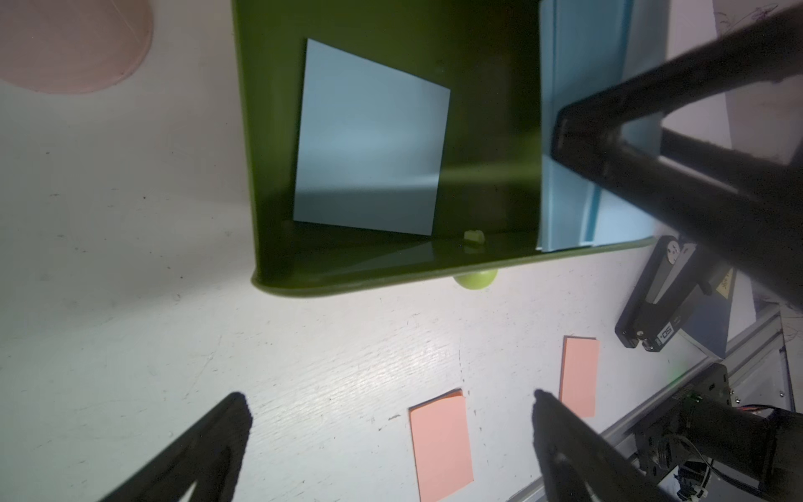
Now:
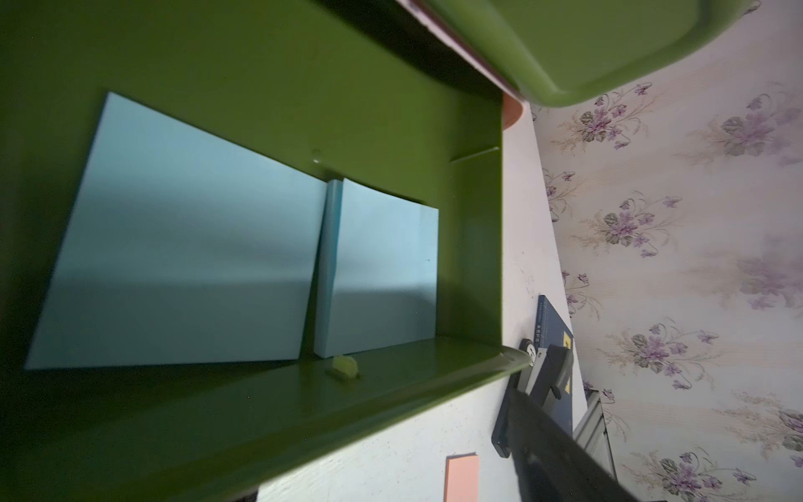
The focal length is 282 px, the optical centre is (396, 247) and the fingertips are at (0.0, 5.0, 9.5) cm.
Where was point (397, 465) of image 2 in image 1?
[516, 333]
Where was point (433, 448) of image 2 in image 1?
[550, 326]
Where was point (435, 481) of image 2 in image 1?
[552, 352]
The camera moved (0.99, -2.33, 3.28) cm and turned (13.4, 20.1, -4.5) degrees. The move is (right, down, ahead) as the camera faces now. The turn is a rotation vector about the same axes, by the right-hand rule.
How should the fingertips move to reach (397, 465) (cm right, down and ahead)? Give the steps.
In image 1: (516, 333)
Lens distortion: small, but non-square pixels can throw off triangulation
Depth ≈ 23.2 cm
Right of the camera ≈ 0.1 cm
Down from the camera ≈ 16.8 cm
From the fingertips = (right, down, depth) - fingertips = (0.1, 16.8, 23.2) - (0.0, 5.0, 9.5) = (0.1, 11.8, 13.7) cm
Between the fingers? no
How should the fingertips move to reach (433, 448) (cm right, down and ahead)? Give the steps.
In image 1: (550, 326)
Lens distortion: small, but non-square pixels can throw off triangulation
Depth ≈ 26.2 cm
Right of the camera ≈ 3.5 cm
Down from the camera ≈ 17.5 cm
From the fingertips = (right, down, depth) - fingertips = (3.5, 17.5, 26.2) - (0.0, 5.0, 9.5) = (3.5, 12.5, 16.7) cm
Between the fingers? no
